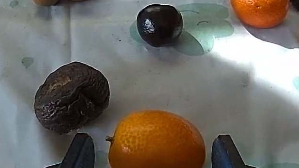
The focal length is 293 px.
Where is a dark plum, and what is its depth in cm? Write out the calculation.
Position in the image: (158, 25)
Edge pixels: (136, 25), (182, 25)
Span in pixels = 182 - 136 = 46 px
Real span ≈ 2.7 cm
Distance from the camera = focal length · real span / span in pixels = 293 · 2.7 / 46 = 17.2 cm
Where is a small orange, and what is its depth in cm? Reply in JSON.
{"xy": [156, 149], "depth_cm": 10.9}
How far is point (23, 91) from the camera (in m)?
0.15
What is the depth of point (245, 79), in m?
0.17
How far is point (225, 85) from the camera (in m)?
0.16
